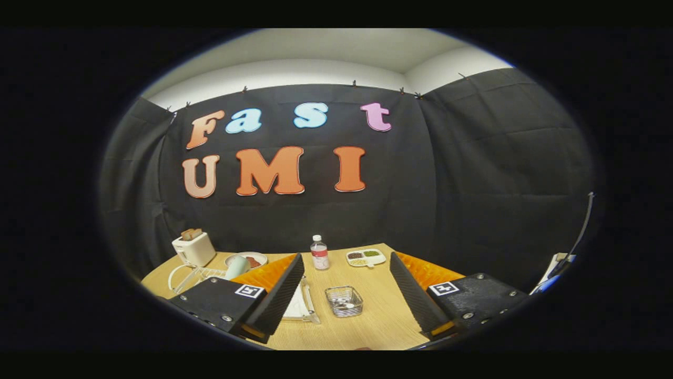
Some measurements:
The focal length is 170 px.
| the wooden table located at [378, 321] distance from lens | 312 millimetres |
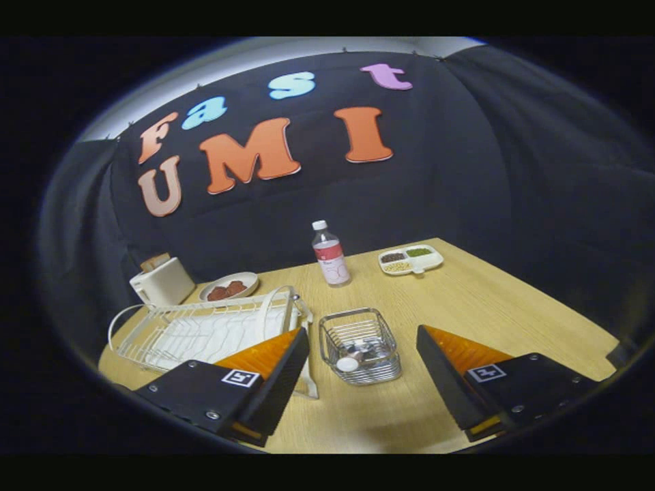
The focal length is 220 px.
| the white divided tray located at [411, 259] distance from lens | 525 millimetres |
